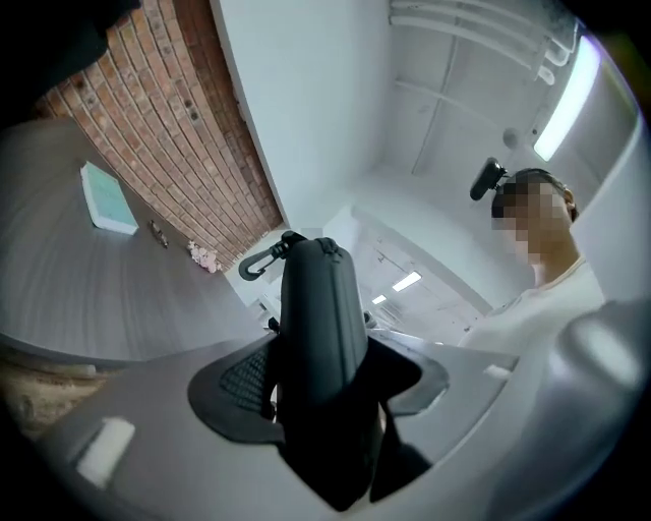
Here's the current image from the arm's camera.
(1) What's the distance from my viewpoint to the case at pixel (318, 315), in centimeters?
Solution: 9.2 centimeters.
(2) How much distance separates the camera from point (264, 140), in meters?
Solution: Maybe 0.687 meters.
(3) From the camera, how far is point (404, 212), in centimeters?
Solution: Around 153.2 centimeters.
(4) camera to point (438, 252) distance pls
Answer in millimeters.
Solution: 1316 millimeters.
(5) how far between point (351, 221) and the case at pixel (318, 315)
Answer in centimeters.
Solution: About 185.0 centimeters.
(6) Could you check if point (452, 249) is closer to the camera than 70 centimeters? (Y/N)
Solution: N
